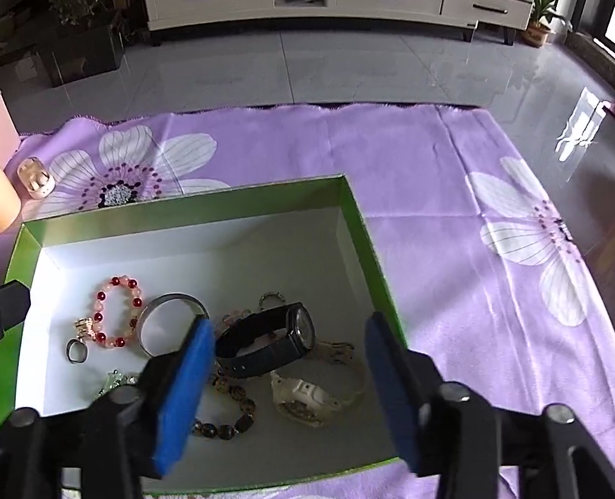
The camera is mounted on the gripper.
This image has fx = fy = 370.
Work out how far the cream watch at pixel (310, 394) is from the camera's viewpoint. Don't use digits.
Twenty-two centimetres
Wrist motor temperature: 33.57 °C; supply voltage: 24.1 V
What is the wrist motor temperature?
33.57 °C
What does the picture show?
A gripper reaches over an open green-edged box with a white interior, holding watches, bracelets and other jewelry, on a purple floral tablecloth.
From the camera, how far is the spot at pixel (437, 451)? Don't use digits.
Seven centimetres
How far does the spot at pixel (192, 446) lie from the point of view of this shot? Don't use digits.
Twenty-three centimetres
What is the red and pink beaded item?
A bracelet
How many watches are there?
There are two watches.
